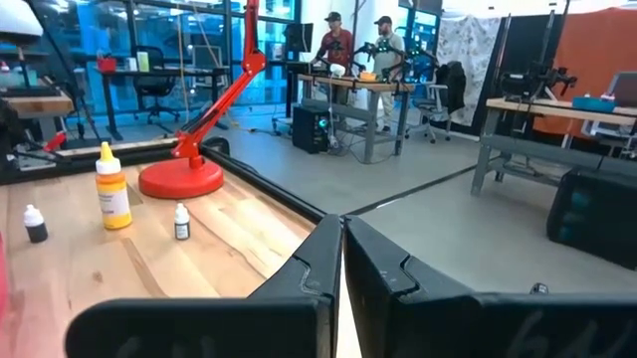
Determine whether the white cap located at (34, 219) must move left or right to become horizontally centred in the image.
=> Right
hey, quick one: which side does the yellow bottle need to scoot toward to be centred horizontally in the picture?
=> Right
